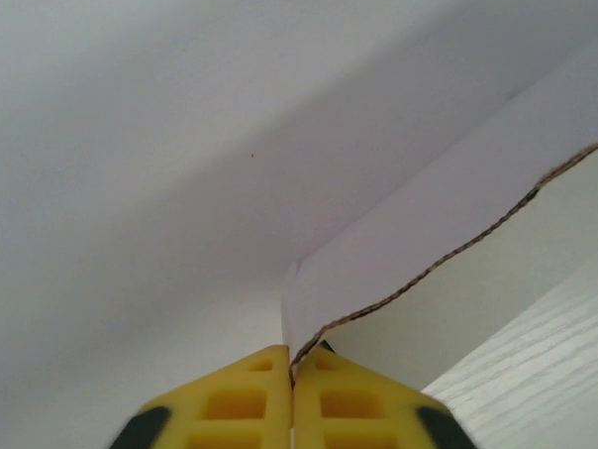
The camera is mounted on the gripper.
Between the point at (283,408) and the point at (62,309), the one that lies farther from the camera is the point at (62,309).
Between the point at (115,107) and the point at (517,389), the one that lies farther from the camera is the point at (115,107).
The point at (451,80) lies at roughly 8.3 inches from the camera.
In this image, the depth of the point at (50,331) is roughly 8.5 inches.
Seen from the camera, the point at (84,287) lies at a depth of 8.5 inches.
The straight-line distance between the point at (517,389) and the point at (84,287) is 9.3 inches.
